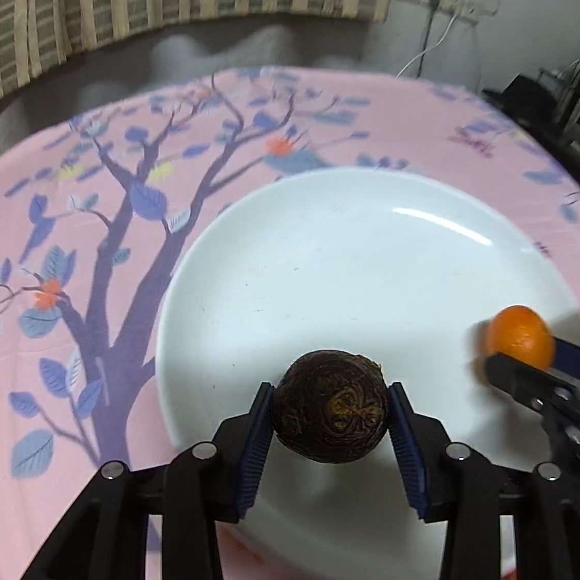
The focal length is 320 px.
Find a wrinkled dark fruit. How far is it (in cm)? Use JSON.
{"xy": [330, 403], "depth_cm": 10.6}
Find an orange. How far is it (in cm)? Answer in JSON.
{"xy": [518, 331], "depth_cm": 14.4}
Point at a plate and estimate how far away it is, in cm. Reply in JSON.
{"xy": [387, 266], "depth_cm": 20.1}
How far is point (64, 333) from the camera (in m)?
0.15
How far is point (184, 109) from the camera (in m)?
0.29
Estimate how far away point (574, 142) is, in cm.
73.6
